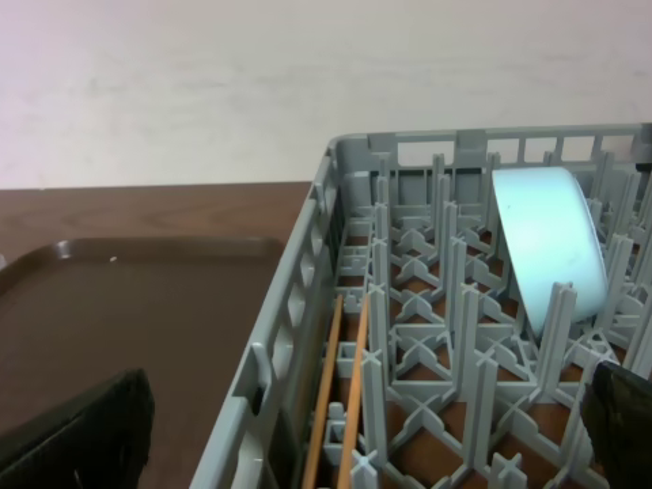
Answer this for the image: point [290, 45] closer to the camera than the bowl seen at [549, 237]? nope
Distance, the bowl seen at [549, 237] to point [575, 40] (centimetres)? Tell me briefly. Estimated: 37 centimeters.
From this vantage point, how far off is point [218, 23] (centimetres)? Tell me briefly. Depth: 54 centimeters.
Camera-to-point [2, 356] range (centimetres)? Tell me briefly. Point [2, 356] sits about 37 centimeters away.
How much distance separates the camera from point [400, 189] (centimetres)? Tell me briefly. 48 centimeters from the camera.
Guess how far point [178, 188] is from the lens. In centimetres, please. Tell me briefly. The camera is 65 centimeters from point [178, 188].
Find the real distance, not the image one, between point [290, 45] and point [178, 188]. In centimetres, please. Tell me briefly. approx 25 centimeters
